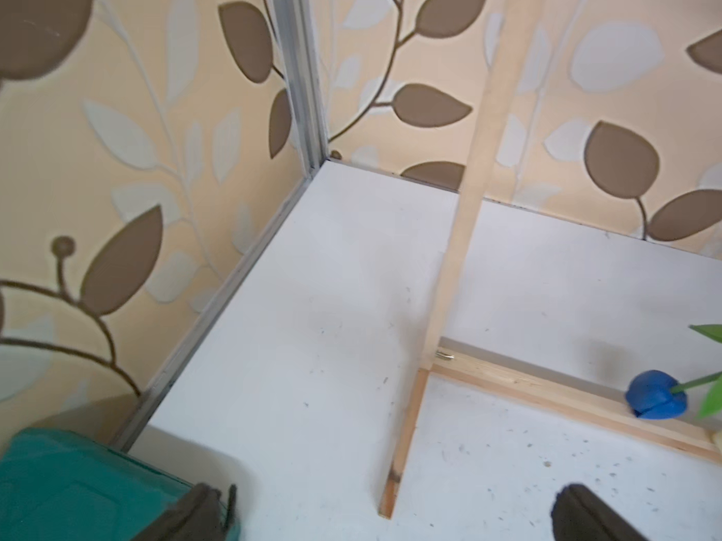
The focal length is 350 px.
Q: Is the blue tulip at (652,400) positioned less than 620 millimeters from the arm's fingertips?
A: yep
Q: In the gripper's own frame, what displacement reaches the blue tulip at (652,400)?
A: 215 millimeters right / 106 millimeters down / 159 millimeters forward
